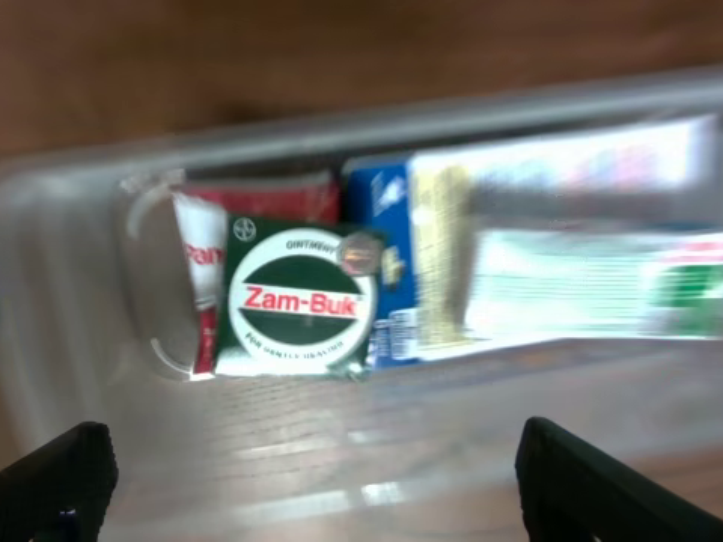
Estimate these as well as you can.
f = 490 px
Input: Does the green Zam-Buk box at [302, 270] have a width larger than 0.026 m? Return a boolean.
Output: True
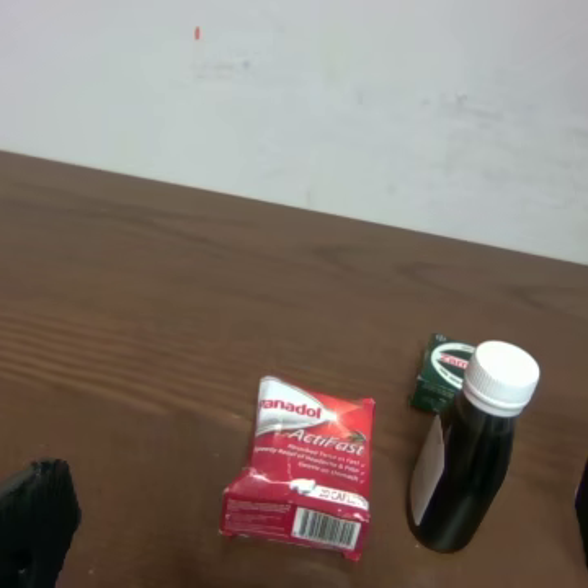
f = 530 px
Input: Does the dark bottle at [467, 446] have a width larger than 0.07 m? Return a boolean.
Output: False
